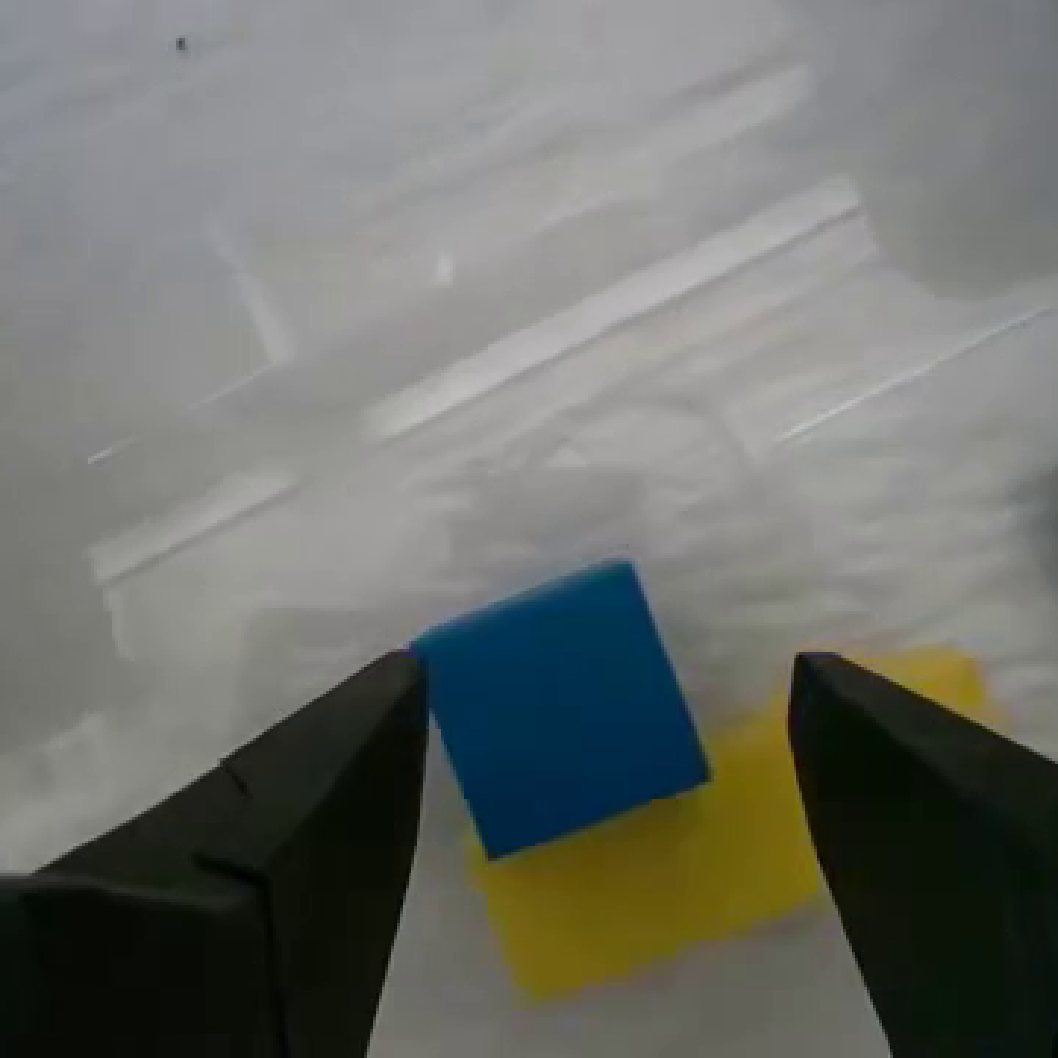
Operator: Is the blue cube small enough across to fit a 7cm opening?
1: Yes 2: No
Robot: 1
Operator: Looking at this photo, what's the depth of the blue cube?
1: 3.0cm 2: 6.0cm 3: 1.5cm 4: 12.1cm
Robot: 4
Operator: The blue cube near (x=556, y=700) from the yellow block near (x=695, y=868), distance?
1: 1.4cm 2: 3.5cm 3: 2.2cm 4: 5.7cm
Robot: 2
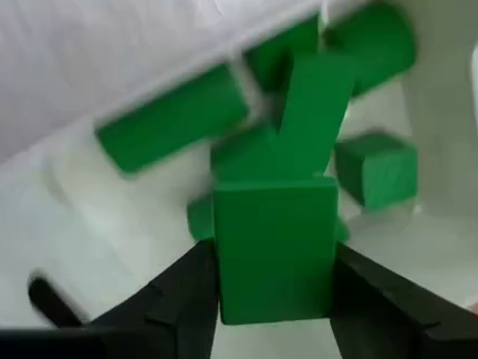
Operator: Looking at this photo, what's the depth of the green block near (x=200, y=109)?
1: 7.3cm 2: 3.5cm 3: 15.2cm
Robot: 3
